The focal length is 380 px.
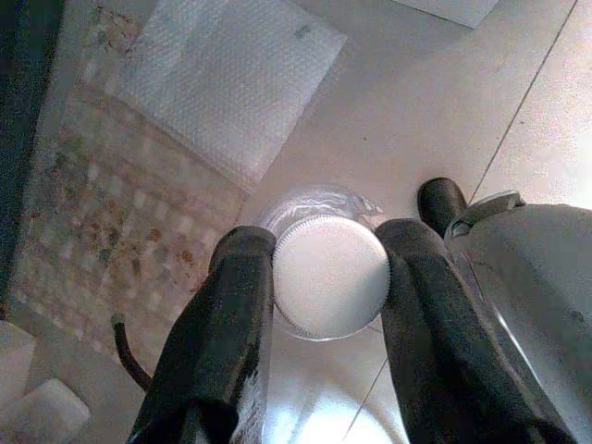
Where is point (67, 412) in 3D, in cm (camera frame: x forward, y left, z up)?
(81.3, 49.8, -40.5)

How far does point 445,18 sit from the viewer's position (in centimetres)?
54.5

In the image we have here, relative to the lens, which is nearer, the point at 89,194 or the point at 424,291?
the point at 424,291

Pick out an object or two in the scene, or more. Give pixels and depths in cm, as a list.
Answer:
- white ribbed screw cap (329, 275): 8.6 cm
- patterned mat (102, 232): 74.4 cm

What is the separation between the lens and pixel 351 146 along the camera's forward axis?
1.984 feet

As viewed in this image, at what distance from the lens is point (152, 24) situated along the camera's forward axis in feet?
2.06

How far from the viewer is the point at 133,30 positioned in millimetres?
639

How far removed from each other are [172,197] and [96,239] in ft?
0.65

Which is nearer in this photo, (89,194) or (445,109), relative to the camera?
(445,109)

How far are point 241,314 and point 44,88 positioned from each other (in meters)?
0.83

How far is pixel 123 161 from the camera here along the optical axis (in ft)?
2.29

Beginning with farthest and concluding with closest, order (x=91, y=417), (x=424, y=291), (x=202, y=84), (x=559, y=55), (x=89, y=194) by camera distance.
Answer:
(x=91, y=417)
(x=89, y=194)
(x=202, y=84)
(x=559, y=55)
(x=424, y=291)

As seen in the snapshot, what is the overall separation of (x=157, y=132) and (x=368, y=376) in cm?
57.0

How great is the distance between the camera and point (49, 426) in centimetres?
79.9

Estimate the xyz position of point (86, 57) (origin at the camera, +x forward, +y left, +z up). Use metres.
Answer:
(0.672, 0.381, 0.295)

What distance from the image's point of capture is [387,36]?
1.855 feet

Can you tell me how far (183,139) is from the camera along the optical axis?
25.91 inches

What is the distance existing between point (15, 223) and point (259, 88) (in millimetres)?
579
